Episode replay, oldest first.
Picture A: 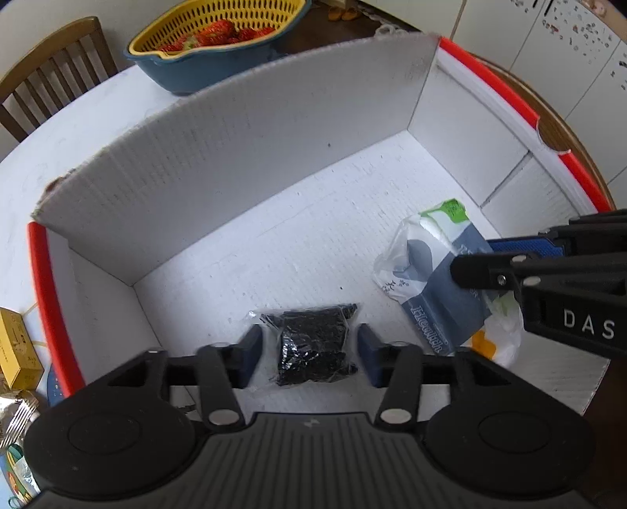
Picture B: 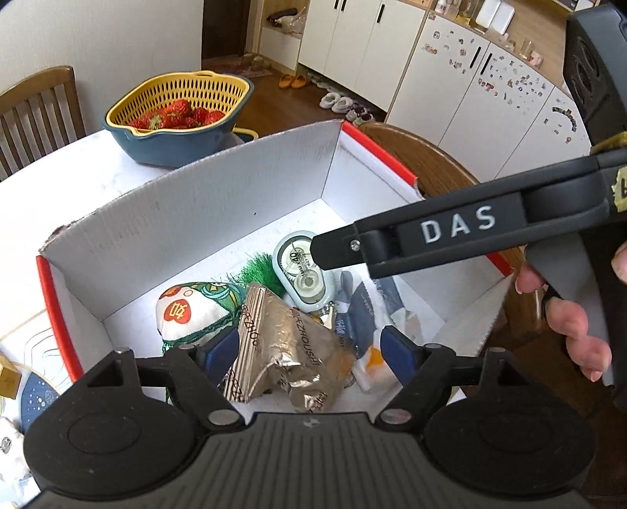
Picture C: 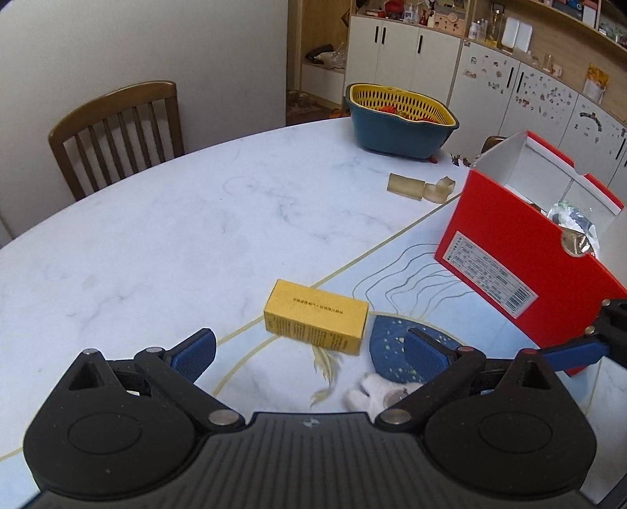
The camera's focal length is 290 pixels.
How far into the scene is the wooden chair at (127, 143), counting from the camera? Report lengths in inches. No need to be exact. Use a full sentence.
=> Looking through the camera, the wooden chair at (127, 143) is about 31 inches away.
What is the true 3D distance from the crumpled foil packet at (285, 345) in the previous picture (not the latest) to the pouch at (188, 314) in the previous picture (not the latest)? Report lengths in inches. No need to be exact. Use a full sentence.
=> The crumpled foil packet at (285, 345) in the previous picture (not the latest) and the pouch at (188, 314) in the previous picture (not the latest) sit about 3 inches from each other.
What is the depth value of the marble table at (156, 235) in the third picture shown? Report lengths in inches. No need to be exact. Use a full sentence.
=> The marble table at (156, 235) in the third picture shown appears at a camera distance of 11 inches.
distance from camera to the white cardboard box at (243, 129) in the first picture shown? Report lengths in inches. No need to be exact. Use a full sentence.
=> The distance from the camera to the white cardboard box at (243, 129) in the first picture shown is 6 inches.
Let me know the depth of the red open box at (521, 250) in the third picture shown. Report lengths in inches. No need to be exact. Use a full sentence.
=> The range from the camera to the red open box at (521, 250) in the third picture shown is 8 inches.
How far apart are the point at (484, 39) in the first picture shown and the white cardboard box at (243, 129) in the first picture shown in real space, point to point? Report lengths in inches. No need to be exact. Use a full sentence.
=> In the real scene, the point at (484, 39) in the first picture shown and the white cardboard box at (243, 129) in the first picture shown are separated by 71 inches, point to point.
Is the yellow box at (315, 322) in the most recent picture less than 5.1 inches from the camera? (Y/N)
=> N
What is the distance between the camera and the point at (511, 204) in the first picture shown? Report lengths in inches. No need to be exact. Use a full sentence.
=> The distance from the camera to the point at (511, 204) in the first picture shown comes out to 7 inches.
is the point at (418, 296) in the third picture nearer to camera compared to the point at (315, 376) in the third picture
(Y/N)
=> N
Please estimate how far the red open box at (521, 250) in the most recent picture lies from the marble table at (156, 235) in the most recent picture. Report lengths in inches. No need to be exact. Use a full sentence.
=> The red open box at (521, 250) in the most recent picture and the marble table at (156, 235) in the most recent picture are 14 inches apart.
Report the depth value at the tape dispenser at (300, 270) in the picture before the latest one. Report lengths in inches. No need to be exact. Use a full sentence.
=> The distance between the lens and the tape dispenser at (300, 270) in the picture before the latest one is 10 inches.
